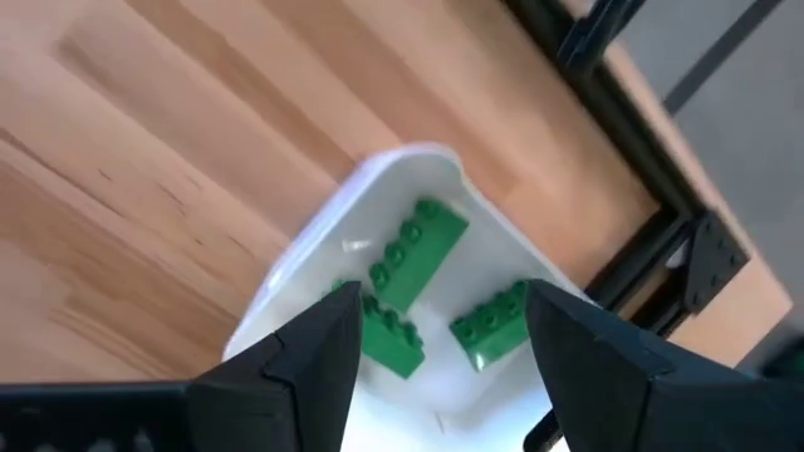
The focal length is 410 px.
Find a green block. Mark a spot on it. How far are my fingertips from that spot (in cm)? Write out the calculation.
Where the fingertips would meet: at (448, 296), depth: about 10.9 cm
Green block: at (431, 231), depth: about 22.6 cm
Forward = object depth - fingertip depth = 22.6 - 10.9 = 11.7 cm
Right of the fingertips: about 0.2 cm
Down from the fingertips: about -1.6 cm
Straight-line distance = sqrt(forward^2 + right^2 + down^2) = sqrt(11.7^2 + 0.2^2 + (-1.6)^2) = 11.8 cm
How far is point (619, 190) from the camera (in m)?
0.288
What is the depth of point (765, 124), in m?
1.377
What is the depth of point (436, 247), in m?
0.229
